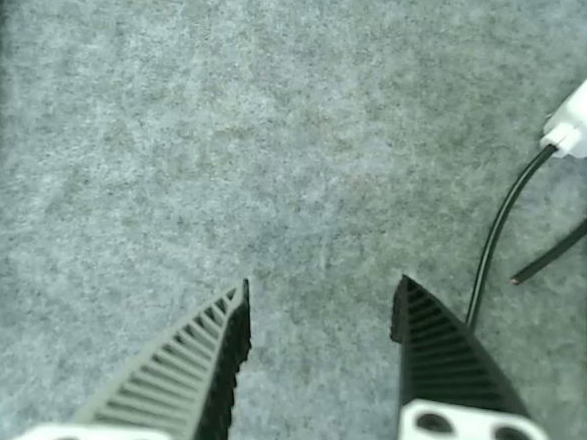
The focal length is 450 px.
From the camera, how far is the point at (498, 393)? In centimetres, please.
8.4
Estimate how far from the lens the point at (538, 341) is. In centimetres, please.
15.3
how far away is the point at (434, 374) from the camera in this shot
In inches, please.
3.5
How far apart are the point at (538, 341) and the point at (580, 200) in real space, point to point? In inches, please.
2.0
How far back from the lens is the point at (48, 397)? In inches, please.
5.8
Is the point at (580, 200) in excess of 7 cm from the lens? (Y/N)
Y
